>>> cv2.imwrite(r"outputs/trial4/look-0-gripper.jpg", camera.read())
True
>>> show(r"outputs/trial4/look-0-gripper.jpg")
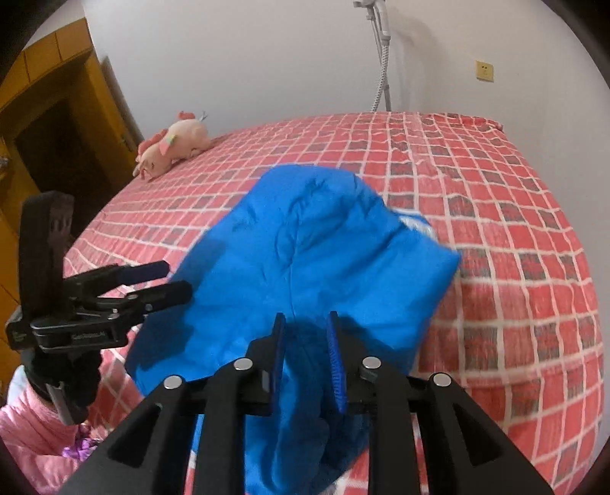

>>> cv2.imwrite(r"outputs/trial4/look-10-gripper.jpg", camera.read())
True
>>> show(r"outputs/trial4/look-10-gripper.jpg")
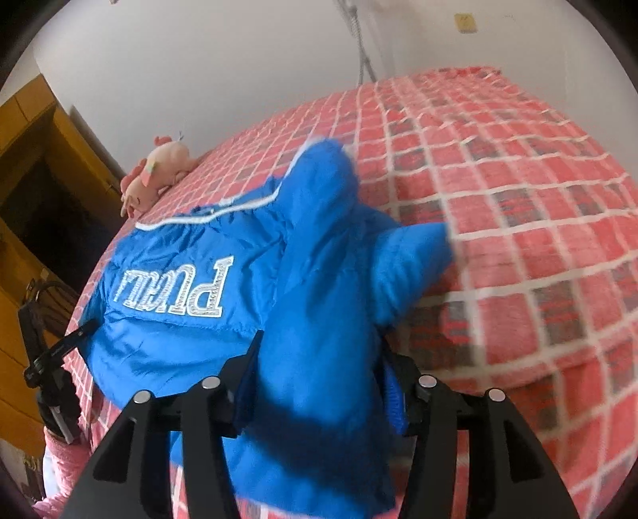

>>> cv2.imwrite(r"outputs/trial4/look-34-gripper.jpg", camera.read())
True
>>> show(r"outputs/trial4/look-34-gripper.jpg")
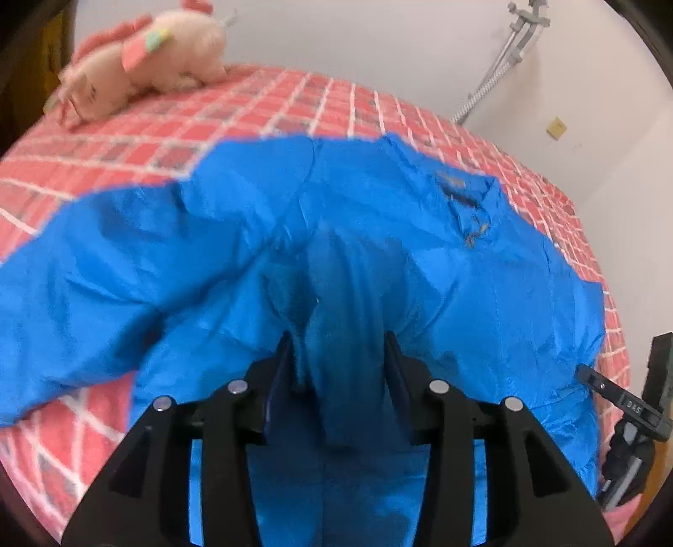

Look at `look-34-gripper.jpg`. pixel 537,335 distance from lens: 188 millimeters
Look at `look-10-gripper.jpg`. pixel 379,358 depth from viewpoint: 99 millimeters
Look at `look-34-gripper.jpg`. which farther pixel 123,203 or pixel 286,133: pixel 286,133
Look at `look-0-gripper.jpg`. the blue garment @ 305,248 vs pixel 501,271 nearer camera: the blue garment @ 305,248
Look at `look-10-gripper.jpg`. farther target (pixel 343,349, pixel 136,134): pixel 136,134
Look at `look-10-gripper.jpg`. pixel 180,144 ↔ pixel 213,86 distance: 518 millimeters
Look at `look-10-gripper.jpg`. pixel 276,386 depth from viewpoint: 85 millimeters
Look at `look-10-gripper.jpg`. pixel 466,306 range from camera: 134 millimeters
